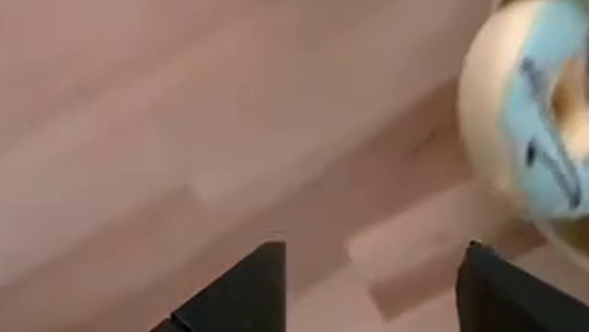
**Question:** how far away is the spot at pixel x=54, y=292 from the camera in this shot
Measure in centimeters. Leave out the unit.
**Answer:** 27.4

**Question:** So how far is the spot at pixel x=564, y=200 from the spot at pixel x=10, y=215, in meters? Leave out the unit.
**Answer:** 0.230

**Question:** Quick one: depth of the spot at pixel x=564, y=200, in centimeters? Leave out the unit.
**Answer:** 20.8

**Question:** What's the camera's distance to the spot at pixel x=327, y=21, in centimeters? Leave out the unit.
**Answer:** 25.4

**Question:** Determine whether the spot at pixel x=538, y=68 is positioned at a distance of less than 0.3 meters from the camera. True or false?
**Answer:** true

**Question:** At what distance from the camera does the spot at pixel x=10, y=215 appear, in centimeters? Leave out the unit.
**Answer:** 26.8

